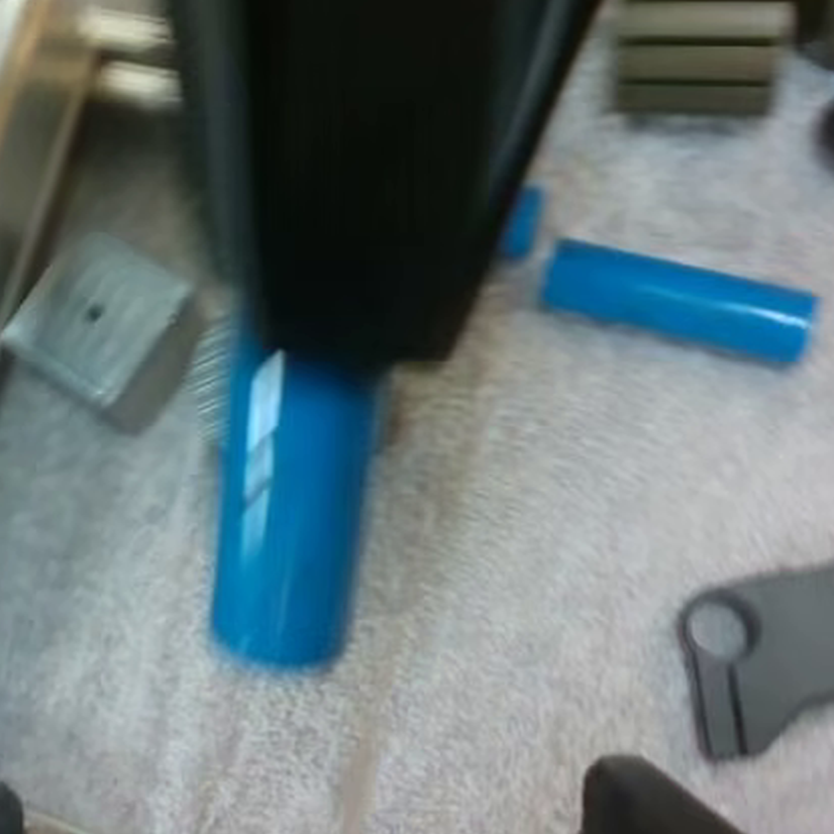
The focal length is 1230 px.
Operator: how wide would u say the held cylinder is
(Unit: metres)
Robot: approximately 0.016m
Operator: What is the distance between the mat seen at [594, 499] and the held cylinder seen at [289, 507], measured point to point? (Unit: metres)
Robot: approximately 0.198m
Operator: Compare the mat with the held cylinder: which one is closer to the camera?
Robot: the held cylinder
